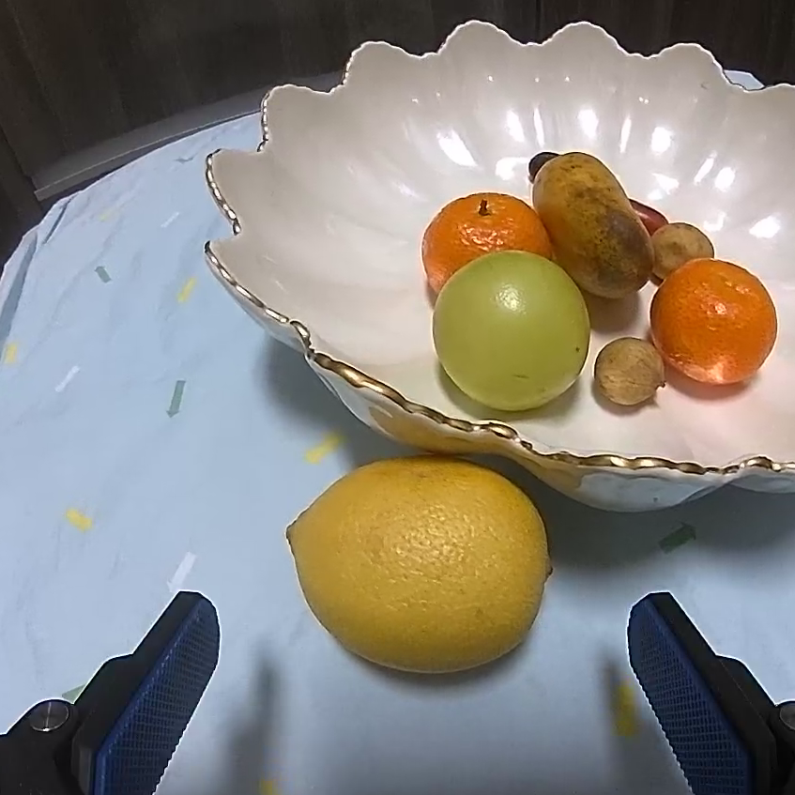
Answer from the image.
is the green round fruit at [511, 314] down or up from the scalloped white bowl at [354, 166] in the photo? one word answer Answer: down
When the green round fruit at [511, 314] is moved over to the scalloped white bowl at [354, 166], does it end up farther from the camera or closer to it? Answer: farther
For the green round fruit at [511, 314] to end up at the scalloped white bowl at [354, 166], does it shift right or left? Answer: left
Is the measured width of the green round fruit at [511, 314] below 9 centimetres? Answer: yes
